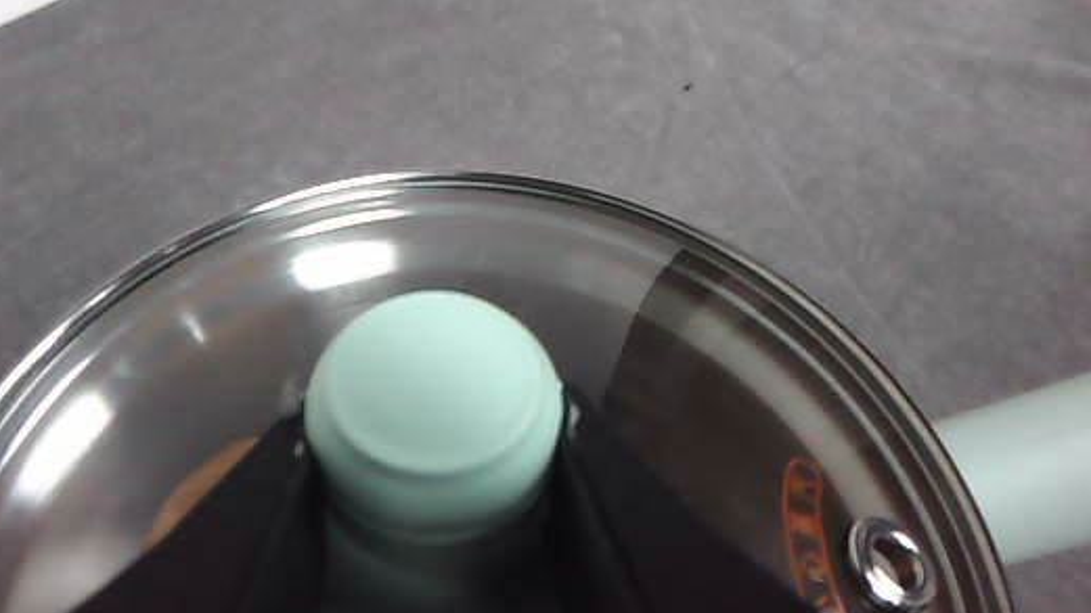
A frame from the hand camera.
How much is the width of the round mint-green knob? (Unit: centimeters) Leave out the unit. 2.8
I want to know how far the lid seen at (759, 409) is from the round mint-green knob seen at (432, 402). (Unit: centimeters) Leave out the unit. 8.3
